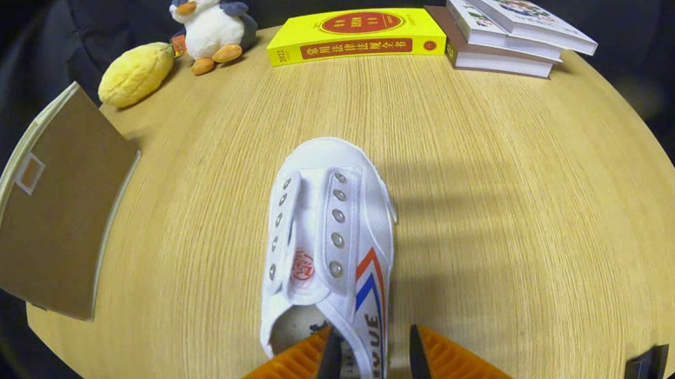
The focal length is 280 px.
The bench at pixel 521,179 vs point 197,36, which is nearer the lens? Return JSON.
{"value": "bench at pixel 521,179"}
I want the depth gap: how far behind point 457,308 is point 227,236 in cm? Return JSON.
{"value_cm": 7.2}
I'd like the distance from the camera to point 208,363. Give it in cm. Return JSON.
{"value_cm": 17.6}
